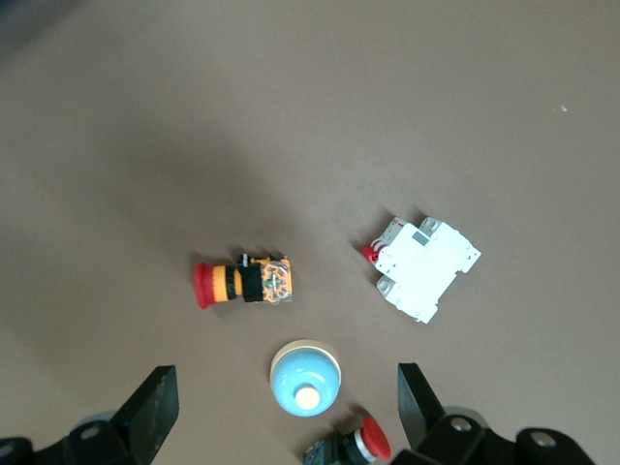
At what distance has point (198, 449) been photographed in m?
0.355

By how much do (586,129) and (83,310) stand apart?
46.4 centimetres

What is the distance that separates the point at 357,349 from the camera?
0.346 metres

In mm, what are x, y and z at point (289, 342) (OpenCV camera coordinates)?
(-21, 99, 341)

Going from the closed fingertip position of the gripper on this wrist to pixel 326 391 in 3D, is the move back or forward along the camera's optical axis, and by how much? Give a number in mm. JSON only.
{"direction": "forward", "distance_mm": 150}

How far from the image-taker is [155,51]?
29.0cm

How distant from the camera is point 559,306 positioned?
0.349 m

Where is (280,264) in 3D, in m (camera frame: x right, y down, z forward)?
(-0.026, 0.025, 0.303)

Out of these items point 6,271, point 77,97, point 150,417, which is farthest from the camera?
point 6,271

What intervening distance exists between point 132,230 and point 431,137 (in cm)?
26.4

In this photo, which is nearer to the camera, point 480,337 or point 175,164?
point 175,164

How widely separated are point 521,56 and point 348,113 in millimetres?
151

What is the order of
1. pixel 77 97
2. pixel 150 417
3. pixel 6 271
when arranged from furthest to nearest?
1. pixel 6 271
2. pixel 77 97
3. pixel 150 417

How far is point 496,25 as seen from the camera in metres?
0.301

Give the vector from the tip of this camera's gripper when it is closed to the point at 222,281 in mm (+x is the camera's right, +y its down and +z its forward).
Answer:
(-60, -22, 133)

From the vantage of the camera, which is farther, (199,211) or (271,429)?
(271,429)

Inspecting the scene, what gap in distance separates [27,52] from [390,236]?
1.038ft

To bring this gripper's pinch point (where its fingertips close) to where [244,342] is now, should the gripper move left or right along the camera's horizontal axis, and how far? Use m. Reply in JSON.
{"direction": "left", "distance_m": 0.050}

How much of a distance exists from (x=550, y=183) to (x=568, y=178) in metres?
0.016

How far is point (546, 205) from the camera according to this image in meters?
0.332

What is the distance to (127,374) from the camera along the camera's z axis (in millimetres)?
337

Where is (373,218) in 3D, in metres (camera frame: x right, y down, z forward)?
(0.053, -0.013, 0.325)

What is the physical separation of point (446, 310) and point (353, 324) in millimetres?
87

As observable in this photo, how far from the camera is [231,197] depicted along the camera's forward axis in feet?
1.030

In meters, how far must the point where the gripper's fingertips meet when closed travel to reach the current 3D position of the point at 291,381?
0.161

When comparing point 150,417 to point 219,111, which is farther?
point 219,111

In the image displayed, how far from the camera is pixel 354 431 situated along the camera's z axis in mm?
339
